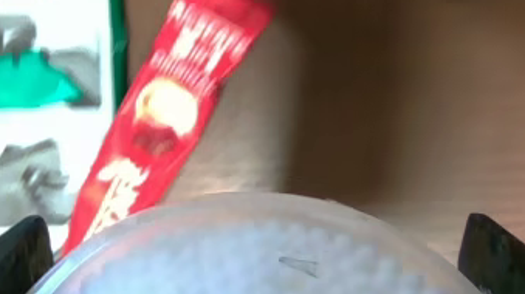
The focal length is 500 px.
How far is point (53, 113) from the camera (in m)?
0.20
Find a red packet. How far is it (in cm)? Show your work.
Pixel: (217, 19)
Edge pixels: (124, 102), (196, 144)
Size in the image = √((196 - 124)² + (144 - 102)²) = 83 px
Physical size ≈ 3.1 cm
Distance from the camera = focal length · physical size / size in the image = 500 · 3.1 / 83 = 18.7 cm
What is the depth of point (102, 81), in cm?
19.4
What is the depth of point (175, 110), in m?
0.18
